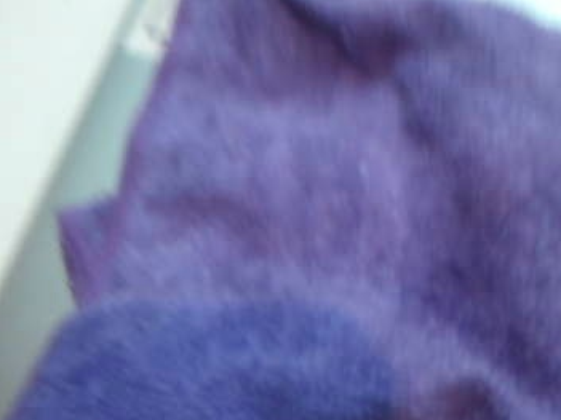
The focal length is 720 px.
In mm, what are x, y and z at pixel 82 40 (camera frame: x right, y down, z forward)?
(-72, -63, 280)

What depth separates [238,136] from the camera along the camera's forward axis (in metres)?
0.209

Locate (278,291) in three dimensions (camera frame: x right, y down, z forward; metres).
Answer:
(0.000, 0.020, 0.183)

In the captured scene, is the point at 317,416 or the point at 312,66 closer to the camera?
the point at 317,416

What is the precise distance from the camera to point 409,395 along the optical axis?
14.5cm

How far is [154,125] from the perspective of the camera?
0.708 feet

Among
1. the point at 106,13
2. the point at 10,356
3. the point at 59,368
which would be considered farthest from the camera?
the point at 106,13

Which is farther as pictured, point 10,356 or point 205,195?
point 10,356

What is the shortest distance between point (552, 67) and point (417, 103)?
36mm

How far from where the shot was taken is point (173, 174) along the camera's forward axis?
0.677 ft

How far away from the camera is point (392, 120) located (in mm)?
199

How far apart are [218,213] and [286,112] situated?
3.7 centimetres

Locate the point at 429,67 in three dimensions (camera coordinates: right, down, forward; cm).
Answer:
(4.0, -3.8, 19.2)

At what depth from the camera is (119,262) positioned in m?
0.198

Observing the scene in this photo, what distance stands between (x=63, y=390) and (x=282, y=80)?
0.105 meters

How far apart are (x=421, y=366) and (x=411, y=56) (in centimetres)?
9.0

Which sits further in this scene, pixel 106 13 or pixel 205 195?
pixel 106 13

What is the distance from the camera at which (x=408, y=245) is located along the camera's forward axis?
0.184 meters

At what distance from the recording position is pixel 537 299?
0.524ft

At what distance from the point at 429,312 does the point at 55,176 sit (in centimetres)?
13.2

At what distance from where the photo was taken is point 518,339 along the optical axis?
159mm

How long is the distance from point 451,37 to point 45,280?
0.458 feet

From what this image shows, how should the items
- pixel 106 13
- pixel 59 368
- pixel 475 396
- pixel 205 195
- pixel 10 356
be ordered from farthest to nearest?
pixel 106 13, pixel 10 356, pixel 205 195, pixel 59 368, pixel 475 396
